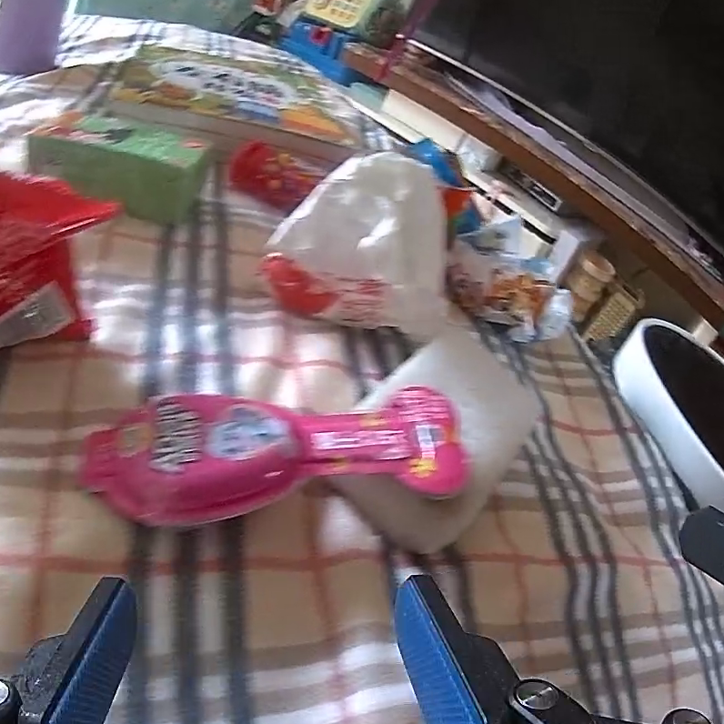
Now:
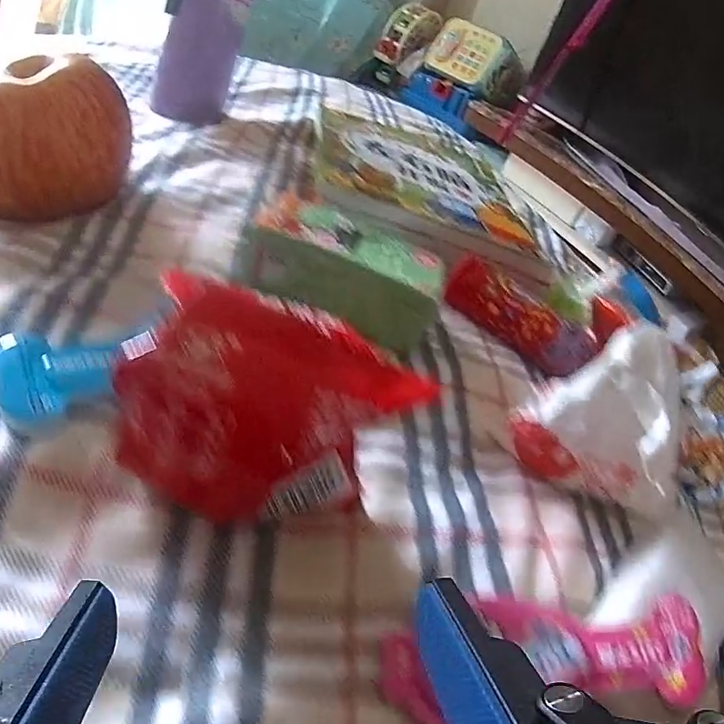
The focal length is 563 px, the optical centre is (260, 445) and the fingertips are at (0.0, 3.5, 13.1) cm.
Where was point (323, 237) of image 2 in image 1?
[92, 136]
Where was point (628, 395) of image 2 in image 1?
[352, 207]
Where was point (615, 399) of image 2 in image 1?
[340, 214]
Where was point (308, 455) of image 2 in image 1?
[19, 286]
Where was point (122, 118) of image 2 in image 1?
out of view
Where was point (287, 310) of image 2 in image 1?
out of view
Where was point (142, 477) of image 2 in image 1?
out of view
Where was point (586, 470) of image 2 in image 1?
[337, 294]
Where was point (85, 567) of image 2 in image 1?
out of view
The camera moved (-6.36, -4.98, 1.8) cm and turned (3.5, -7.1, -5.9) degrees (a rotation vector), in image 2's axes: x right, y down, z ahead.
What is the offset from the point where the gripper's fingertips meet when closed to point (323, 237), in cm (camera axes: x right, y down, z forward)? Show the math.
Match in image 1: (92, 136)
Lens distortion: too large to triangulate
Depth by eye: about 23.0 cm
Right of the camera: about 2.7 cm
Down from the camera: about -9.0 cm
Offset = (right, down, depth) - fingertips = (2.7, -9.0, 23.0) - (0.0, 3.5, 13.1) = (2.7, -12.5, 9.9) cm
Would the fingertips close on that exact spot? no
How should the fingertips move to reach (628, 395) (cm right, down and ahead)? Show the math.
Match in image 1: (352, 207)
Lens distortion: too large to triangulate
Depth by eye: about 16.1 cm
Right of the camera: about 12.6 cm
Down from the camera: about -1.7 cm
Offset = (right, down, depth) - fingertips = (12.6, -1.7, 16.1) - (0.0, 3.5, 13.1) = (12.6, -5.2, 3.0) cm
Would the fingertips close on that exact spot? no
